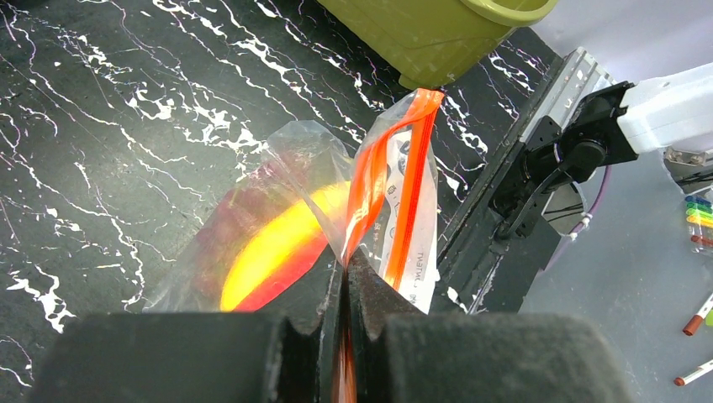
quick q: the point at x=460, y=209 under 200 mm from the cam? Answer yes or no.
no
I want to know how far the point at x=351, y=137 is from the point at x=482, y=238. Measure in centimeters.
approx. 20.8 cm
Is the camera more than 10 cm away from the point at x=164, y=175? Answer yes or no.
yes
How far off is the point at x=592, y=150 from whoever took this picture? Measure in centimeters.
approx. 39.4 cm
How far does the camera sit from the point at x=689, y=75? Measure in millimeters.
approx. 342 mm
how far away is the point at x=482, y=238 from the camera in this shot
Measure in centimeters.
approx. 45.9 cm
